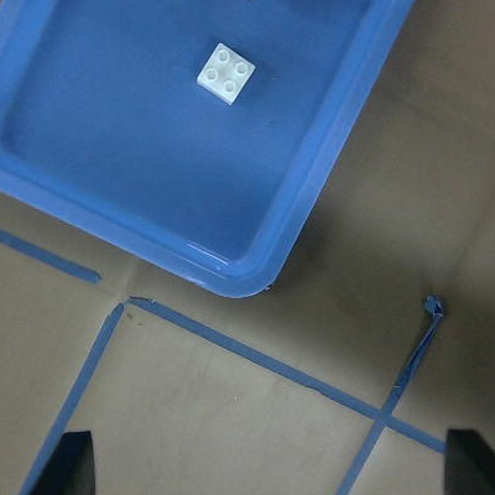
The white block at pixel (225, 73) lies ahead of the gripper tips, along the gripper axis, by 28.6 cm.
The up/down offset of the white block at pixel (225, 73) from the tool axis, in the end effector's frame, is 14.4 cm up.
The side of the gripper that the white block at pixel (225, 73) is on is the left.
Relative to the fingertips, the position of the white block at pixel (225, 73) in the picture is higher.
